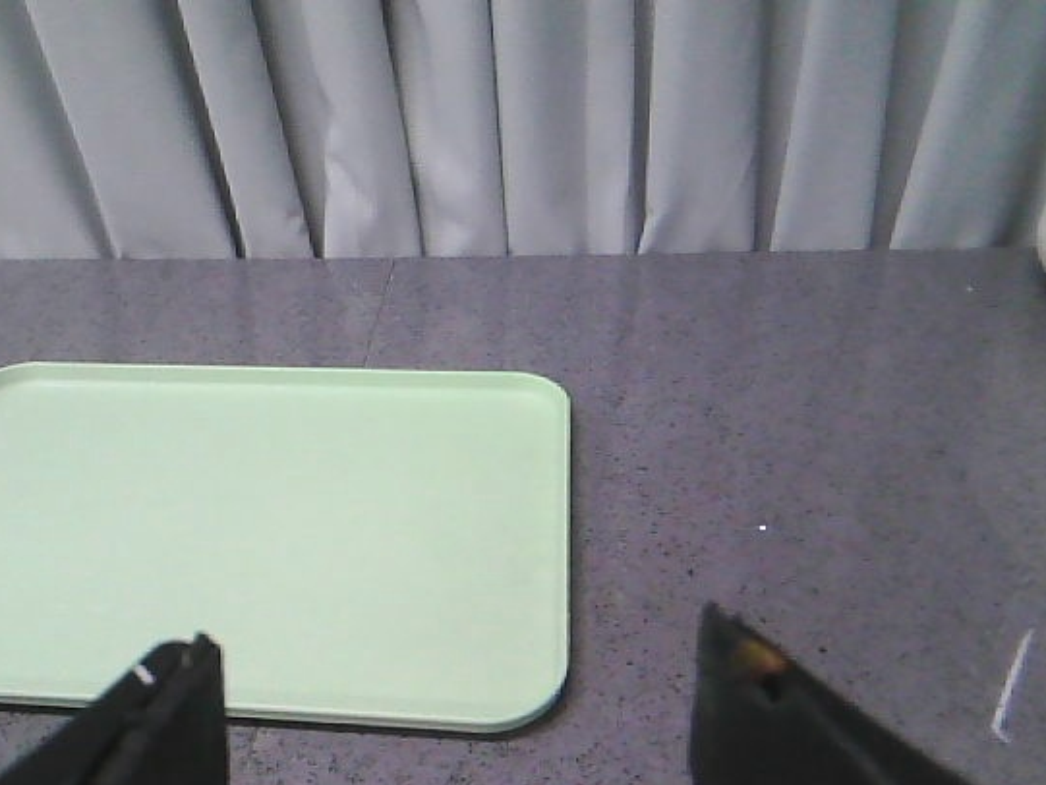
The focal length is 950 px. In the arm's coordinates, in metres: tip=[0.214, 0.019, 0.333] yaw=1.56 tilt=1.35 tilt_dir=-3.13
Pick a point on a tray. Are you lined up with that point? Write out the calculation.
Tray: at (360, 526)
Where the gripper would land, going straight down: below the image
Gap right in the image ~ -0.062 m
Gap up in the image ~ 0.302 m
Image right, in the arm's axes = (cos(yaw), sin(yaw)) = (cos(1.56), sin(1.56)) = (0.011, 1.000)
Image up, in the arm's axes = (-sin(yaw), cos(yaw)) = (-1.000, 0.011)
Move = gap right * image right + gap up * image up = -0.062 * (0.011, 1.000) + 0.302 * (-1.000, 0.011) = (-0.303, -0.059) m
New position = tip + move = (0.214, 0.019) + (-0.303, -0.059) = (-0.089, -0.040) m
Distance to move = sqrt((-0.303)**2 + (-0.059)**2) = 0.309 m
Lined up (within 0.02 m)? 0.309 >= 0.02, so no
